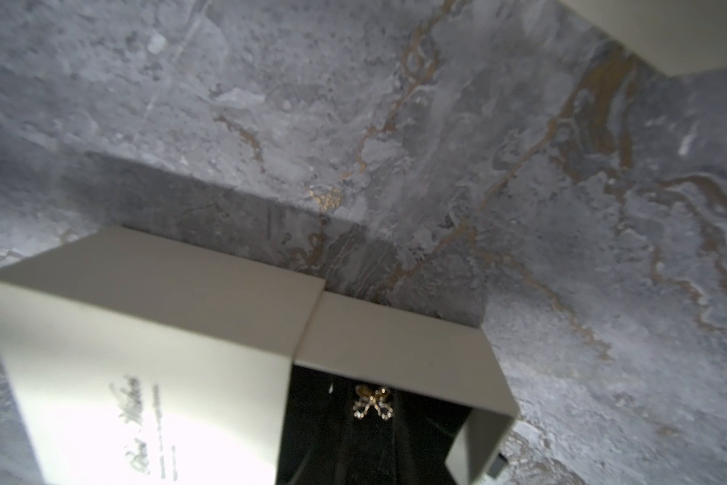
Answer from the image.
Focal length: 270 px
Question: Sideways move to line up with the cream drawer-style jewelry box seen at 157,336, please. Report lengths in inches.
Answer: Left by 2 inches

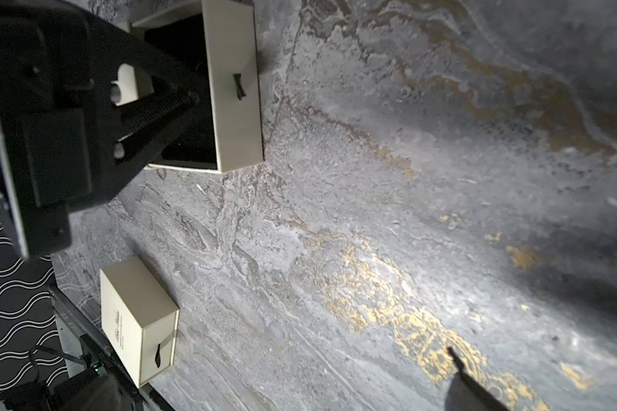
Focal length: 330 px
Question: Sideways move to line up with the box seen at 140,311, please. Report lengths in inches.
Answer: Left by 5 inches

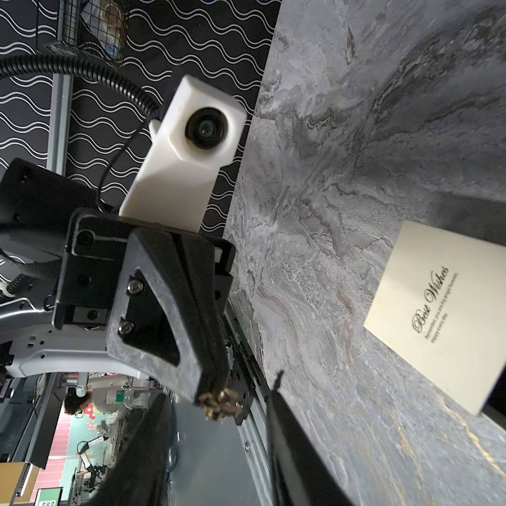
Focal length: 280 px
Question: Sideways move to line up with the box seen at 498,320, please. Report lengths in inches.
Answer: Right by 5 inches

